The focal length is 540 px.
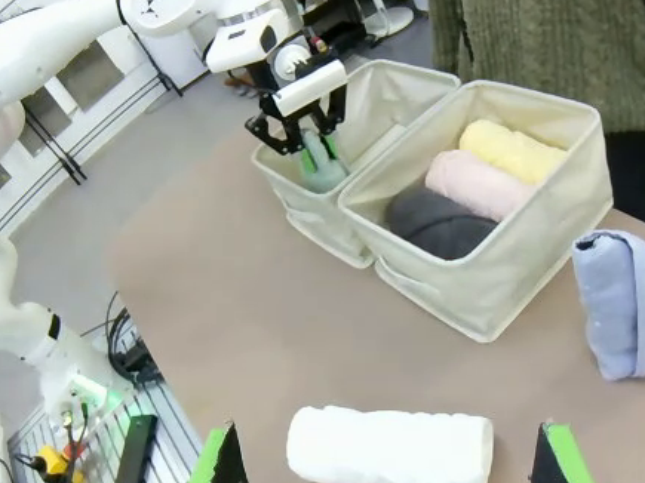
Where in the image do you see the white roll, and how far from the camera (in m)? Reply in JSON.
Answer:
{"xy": [392, 449], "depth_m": 0.475}

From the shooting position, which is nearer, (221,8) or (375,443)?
(375,443)

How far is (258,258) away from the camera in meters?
0.875

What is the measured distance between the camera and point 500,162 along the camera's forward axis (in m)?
0.675

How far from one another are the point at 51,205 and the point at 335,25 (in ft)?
8.394

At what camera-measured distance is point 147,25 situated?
1.698 feet

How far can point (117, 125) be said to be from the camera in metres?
4.269

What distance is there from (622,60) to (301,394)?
608mm

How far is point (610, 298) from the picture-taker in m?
0.414

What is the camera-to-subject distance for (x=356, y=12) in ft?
10.755

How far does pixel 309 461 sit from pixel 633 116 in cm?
60.7

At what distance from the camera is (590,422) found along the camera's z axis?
47.4cm

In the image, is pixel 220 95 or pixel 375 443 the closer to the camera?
pixel 375 443

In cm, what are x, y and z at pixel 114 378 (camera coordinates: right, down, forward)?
(-43.6, 27.4, 103.7)

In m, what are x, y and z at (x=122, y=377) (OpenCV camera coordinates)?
(-0.418, 0.270, 1.035)

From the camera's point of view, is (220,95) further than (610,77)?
Yes

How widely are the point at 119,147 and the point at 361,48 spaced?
2.012 m

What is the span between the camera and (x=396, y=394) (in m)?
0.600
